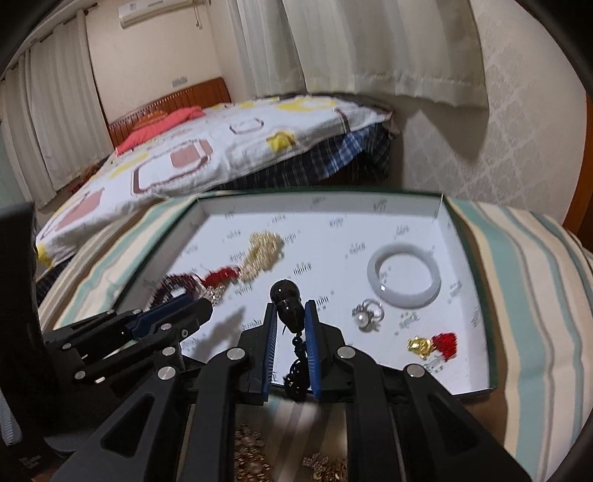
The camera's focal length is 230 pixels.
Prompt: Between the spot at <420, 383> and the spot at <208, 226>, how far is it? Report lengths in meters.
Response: 0.309

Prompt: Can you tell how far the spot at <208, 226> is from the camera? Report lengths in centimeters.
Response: 30.8

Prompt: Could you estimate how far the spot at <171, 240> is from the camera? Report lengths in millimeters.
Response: 268

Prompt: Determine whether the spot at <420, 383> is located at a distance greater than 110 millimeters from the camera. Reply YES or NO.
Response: NO

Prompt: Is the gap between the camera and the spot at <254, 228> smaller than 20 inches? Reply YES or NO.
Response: YES

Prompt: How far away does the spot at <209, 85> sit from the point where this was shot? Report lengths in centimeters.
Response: 189.8

